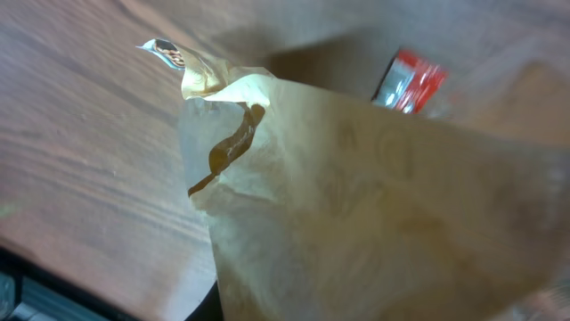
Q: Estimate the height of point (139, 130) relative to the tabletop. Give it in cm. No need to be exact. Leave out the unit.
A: 0
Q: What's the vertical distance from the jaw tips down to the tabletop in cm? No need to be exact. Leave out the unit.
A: 14
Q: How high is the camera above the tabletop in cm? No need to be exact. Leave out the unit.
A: 21
